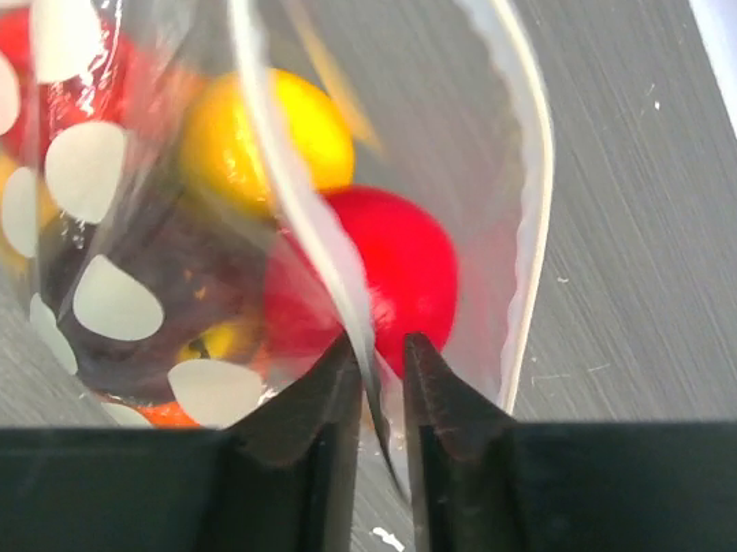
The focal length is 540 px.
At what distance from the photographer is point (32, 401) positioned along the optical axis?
278 millimetres

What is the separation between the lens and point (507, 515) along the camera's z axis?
0.117 feet

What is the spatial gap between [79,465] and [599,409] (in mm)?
508

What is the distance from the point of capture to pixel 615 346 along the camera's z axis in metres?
0.483

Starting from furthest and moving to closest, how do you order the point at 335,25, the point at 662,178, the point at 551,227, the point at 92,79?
the point at 662,178 > the point at 551,227 > the point at 335,25 > the point at 92,79

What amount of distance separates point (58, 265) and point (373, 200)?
10.6 cm

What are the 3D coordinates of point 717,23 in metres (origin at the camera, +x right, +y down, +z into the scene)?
(0.367, -0.266, 0.546)

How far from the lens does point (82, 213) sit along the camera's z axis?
0.532 ft

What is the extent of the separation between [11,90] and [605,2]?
0.478 metres

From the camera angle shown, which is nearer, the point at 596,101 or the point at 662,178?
the point at 596,101

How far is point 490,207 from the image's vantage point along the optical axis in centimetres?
41.3

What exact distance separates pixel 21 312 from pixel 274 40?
0.209 m

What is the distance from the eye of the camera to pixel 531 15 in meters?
0.428

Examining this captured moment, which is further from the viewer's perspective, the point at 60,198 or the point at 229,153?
the point at 229,153

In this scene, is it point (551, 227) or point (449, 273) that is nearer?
point (449, 273)

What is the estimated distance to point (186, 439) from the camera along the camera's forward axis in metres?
0.035

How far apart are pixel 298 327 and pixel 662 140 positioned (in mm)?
479

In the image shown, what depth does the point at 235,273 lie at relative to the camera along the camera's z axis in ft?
0.575

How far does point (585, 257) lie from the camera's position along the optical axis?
462 mm

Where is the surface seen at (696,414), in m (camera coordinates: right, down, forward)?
(0.345, 0.146, 0.546)

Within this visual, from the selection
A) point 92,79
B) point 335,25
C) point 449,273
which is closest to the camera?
point 92,79

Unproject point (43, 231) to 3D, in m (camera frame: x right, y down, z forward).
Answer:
(-0.098, -0.013, 0.164)

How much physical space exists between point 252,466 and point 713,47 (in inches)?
26.81
